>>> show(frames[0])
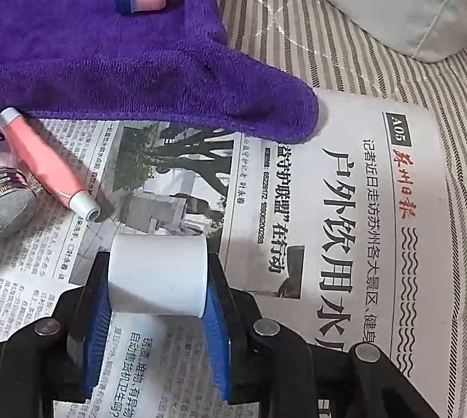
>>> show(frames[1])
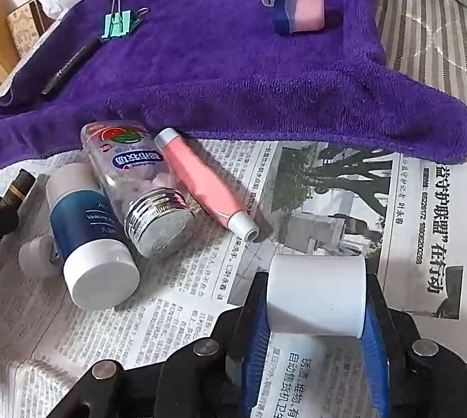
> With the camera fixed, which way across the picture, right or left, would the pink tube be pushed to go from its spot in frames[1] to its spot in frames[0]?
Left
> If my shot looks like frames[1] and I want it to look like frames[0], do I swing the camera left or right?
Right
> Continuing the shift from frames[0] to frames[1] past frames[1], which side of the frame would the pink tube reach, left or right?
Right
